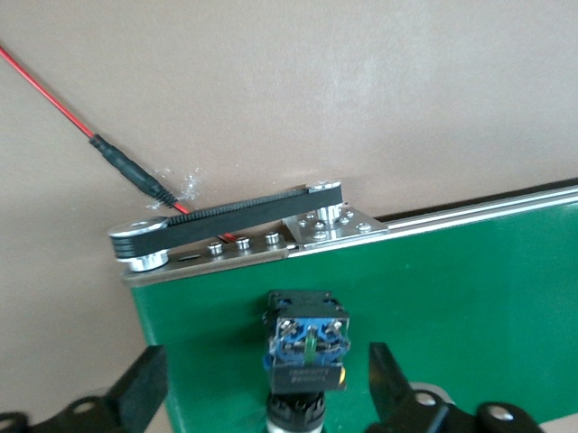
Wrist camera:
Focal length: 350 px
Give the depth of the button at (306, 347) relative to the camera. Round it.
The depth is 6 inches.
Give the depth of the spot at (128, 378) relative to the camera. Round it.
The depth is 5 inches.
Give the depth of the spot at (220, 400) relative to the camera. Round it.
The depth is 7 inches.
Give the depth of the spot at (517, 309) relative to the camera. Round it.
The depth is 8 inches.
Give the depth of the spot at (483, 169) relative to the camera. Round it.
The depth is 10 inches.
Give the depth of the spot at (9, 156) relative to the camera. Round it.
The depth is 8 inches.
